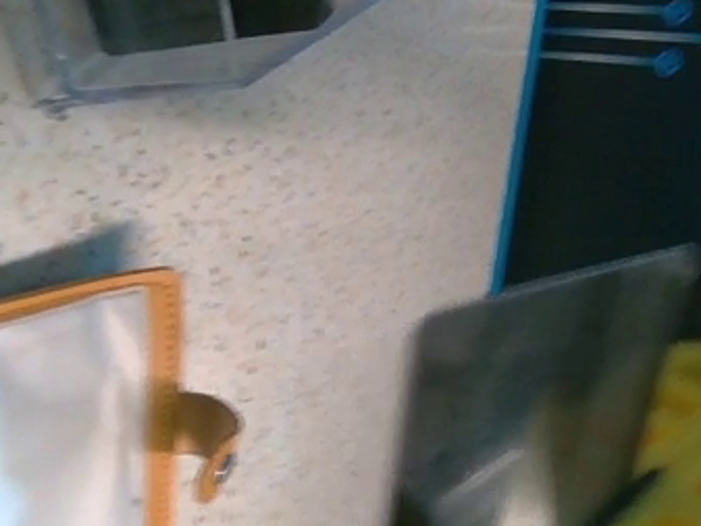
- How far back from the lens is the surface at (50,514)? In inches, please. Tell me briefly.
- Seen from the camera, the surface at (50,514) lies at a depth of 8.0 inches.
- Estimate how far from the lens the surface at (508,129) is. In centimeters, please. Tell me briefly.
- The z-distance from the camera to the surface at (508,129) is 58.7 centimeters.
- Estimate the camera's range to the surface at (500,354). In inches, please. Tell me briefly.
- The camera sees the surface at (500,354) at a depth of 3.3 inches.
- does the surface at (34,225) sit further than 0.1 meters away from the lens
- Yes.
